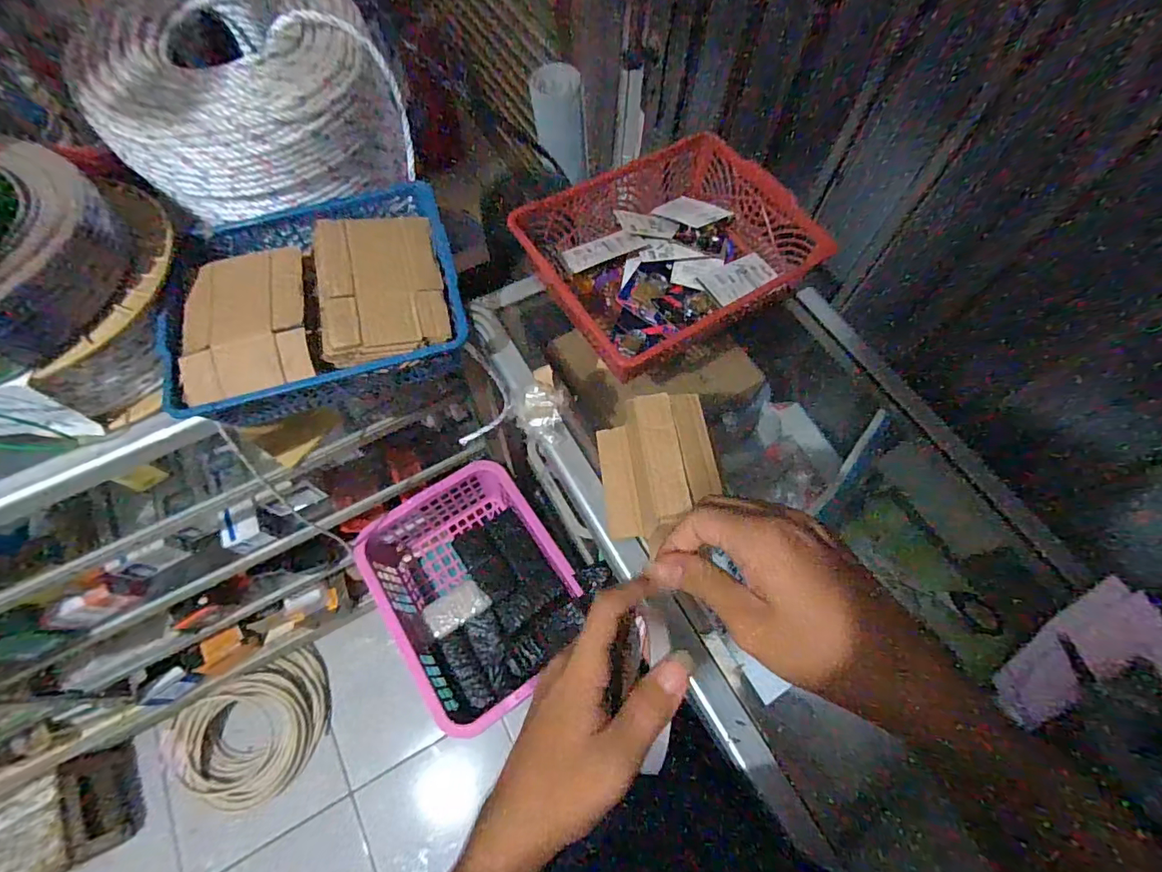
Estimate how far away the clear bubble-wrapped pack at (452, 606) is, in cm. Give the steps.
Edge pixels: (427, 626), (482, 590)
Physical size ≈ 12.6 cm
Size in pixels = √((482 - 427)² + (626 - 590)²) = 66 px
Focal length ≈ 500 px
Distance from the camera = focal length · physical size / size in pixels = 500 · 12.6 / 66 = 95.5 cm
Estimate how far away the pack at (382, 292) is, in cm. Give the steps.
Edge pixels: (381, 218), (381, 359)
Physical size ≈ 15.5 cm
Size in pixels = 359 - 218 = 141 px
Distance from the camera = focal length · physical size / size in pixels = 500 · 15.5 / 141 = 55.0 cm
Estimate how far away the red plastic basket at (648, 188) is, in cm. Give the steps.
Edge pixels: (556, 304), (778, 180)
Physical size ≈ 29.7 cm
Size in pixels = √((778 - 556)² + (304 - 180)²) = 254 px
Distance from the camera = focal length · physical size / size in pixels = 500 · 29.7 / 254 = 58.5 cm
